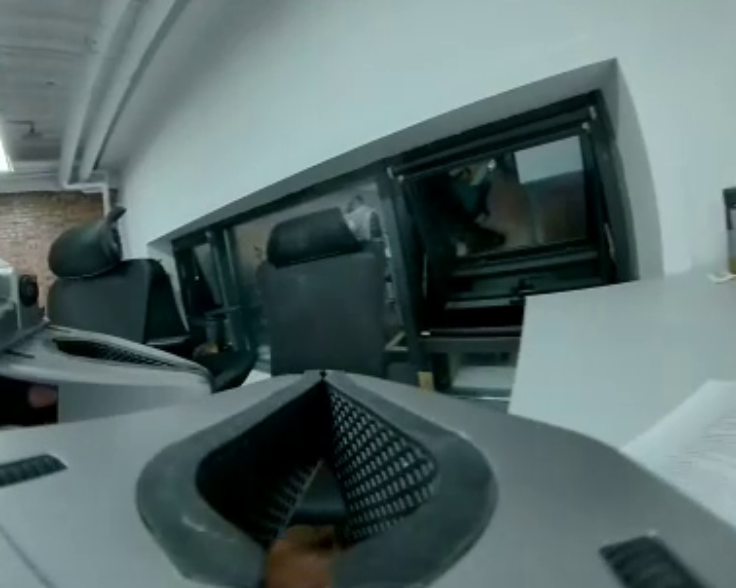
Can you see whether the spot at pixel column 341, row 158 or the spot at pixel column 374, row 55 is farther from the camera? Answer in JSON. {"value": "spot at pixel column 341, row 158"}
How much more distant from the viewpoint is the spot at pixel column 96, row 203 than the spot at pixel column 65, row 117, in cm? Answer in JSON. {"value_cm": 89.0}
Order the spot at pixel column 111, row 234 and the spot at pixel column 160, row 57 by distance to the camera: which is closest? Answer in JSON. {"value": "spot at pixel column 111, row 234"}
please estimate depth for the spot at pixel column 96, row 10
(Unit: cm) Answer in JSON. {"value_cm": 90.6}
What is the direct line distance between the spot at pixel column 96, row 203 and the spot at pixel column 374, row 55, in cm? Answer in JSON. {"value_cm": 382.1}
